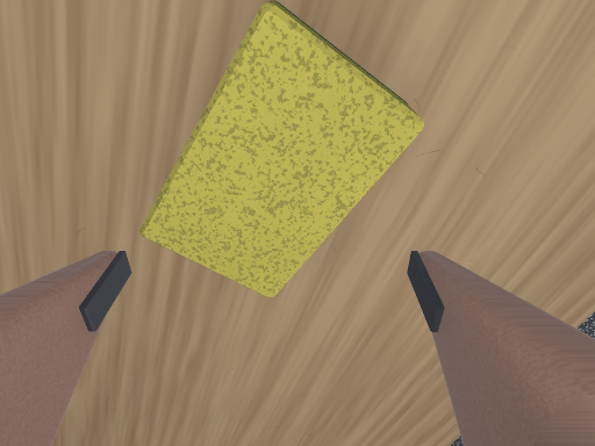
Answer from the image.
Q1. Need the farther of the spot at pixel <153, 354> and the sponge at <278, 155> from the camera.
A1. The spot at pixel <153, 354>

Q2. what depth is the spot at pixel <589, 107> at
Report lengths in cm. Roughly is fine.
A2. About 15 cm

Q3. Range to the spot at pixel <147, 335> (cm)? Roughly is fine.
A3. About 22 cm

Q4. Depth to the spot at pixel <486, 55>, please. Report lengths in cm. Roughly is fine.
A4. About 14 cm

